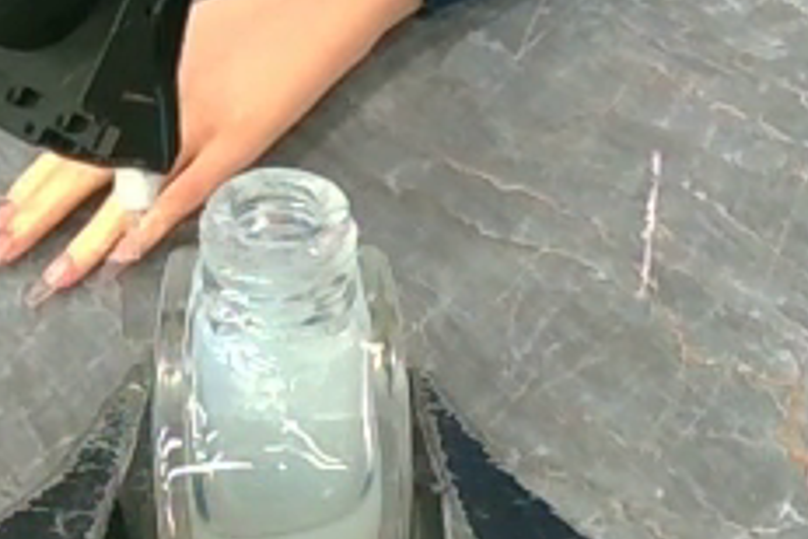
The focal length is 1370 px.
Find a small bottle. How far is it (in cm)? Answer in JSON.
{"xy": [281, 400], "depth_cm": 10.8}
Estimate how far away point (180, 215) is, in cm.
52.9
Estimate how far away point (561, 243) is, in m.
0.499
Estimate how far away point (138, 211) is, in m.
0.528
